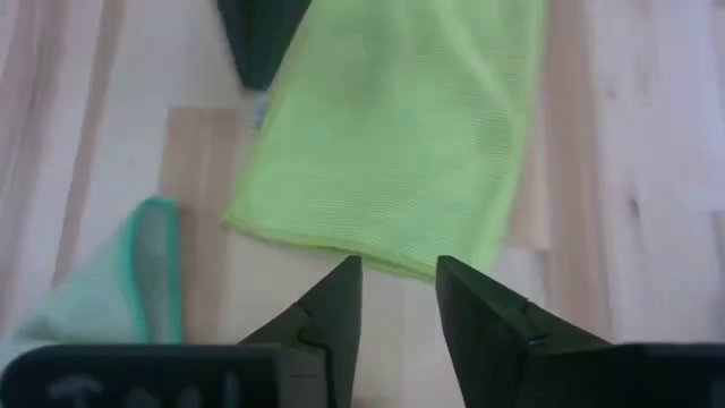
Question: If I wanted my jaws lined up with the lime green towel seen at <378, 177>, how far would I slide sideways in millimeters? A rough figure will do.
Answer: 3mm left.

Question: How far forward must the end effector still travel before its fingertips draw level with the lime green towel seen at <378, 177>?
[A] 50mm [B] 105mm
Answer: [B] 105mm

